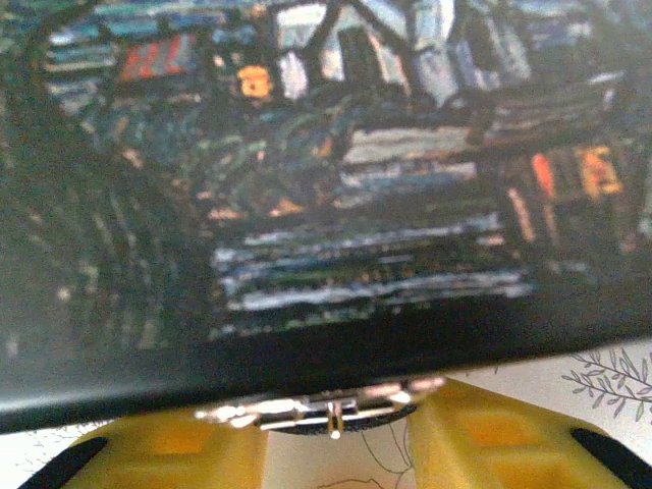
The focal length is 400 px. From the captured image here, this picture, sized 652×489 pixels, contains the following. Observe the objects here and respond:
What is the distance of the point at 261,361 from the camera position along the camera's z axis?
0.143ft

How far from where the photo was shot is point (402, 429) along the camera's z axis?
106 mm

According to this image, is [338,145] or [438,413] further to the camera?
[438,413]

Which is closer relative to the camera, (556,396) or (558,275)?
(558,275)

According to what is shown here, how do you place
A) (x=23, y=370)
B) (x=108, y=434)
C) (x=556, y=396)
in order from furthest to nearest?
(x=556, y=396), (x=108, y=434), (x=23, y=370)

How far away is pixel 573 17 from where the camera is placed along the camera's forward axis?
47mm

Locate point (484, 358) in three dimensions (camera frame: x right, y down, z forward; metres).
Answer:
(0.018, 0.013, 0.045)

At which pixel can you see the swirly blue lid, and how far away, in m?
[307,204], 0.045 m

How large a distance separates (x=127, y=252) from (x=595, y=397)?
12.3cm

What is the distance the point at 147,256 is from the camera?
0.044 metres

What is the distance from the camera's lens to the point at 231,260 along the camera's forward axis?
0.044 metres

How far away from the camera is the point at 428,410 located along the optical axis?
7.5cm

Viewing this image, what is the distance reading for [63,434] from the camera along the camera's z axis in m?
0.107

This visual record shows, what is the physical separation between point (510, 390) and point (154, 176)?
0.106m

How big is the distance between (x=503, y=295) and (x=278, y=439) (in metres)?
0.084

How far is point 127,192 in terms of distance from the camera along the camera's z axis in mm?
45

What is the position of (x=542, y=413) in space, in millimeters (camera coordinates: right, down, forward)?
(37, 30, 69)

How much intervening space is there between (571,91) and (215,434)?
0.234ft

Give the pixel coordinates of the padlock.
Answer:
(326, 411)
